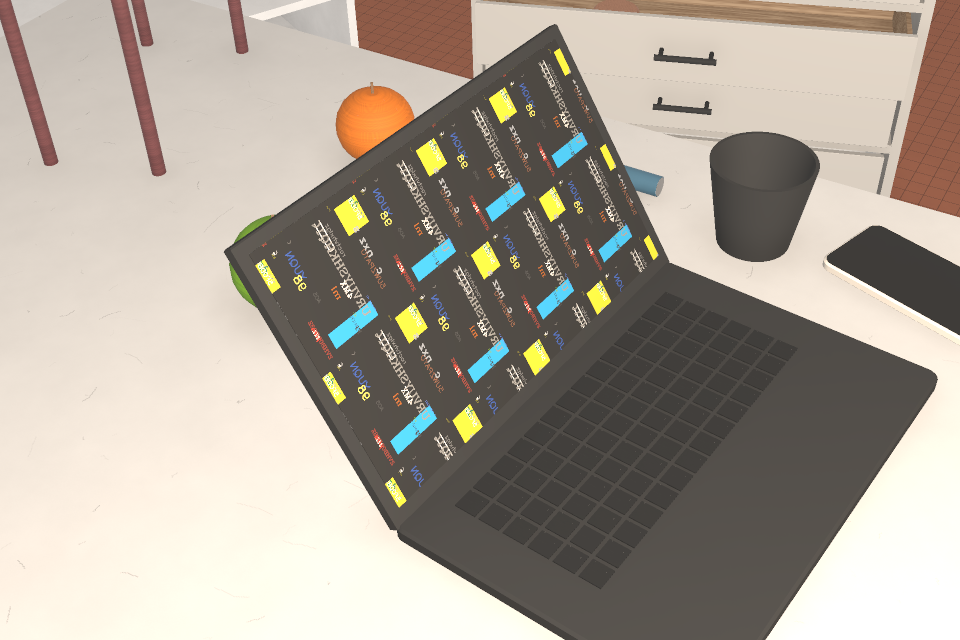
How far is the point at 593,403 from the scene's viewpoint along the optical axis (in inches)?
33.75

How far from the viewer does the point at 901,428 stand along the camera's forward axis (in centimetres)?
83.4

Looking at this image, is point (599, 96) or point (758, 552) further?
point (599, 96)

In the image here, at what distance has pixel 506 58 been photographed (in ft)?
2.886

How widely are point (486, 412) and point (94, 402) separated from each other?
28.7cm

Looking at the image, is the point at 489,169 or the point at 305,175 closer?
the point at 489,169

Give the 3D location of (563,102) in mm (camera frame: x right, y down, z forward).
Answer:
(62, -161, 913)

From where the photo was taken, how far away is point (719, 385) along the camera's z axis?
868 mm

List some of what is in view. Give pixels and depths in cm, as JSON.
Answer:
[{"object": "cup", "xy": [754, 211], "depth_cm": 95.0}]

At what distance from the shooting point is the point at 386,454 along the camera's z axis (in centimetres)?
77.8

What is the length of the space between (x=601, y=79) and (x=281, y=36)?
3.441ft

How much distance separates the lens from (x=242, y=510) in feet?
2.653

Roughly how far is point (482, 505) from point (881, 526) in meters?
0.255

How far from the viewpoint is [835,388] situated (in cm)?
86.4

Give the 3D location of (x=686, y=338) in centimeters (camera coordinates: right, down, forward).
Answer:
(15.2, 1.4, 90.7)

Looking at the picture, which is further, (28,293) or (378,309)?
(28,293)

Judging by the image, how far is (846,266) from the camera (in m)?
0.972

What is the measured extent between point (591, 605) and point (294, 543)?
19.5cm
